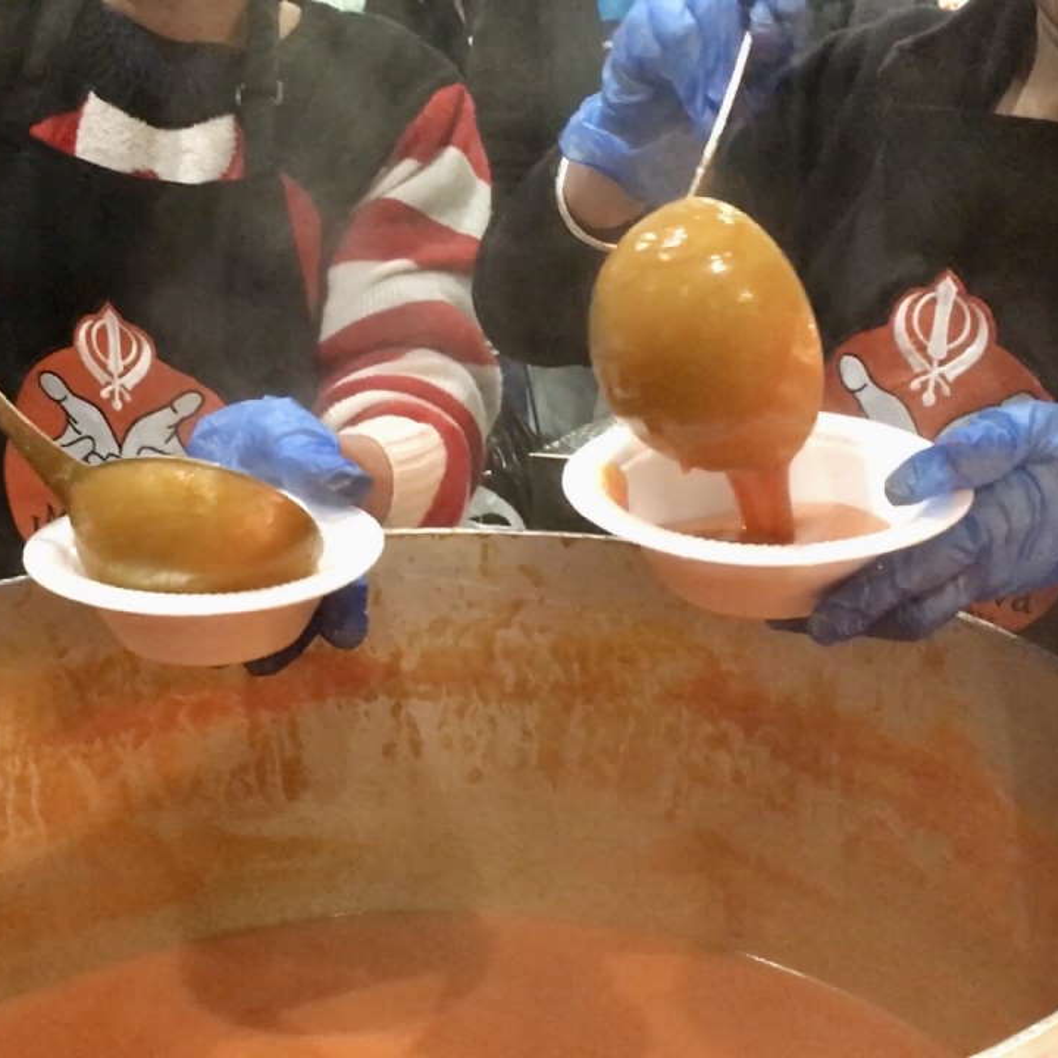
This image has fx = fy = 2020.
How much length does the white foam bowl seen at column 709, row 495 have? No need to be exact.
around 0.15 m
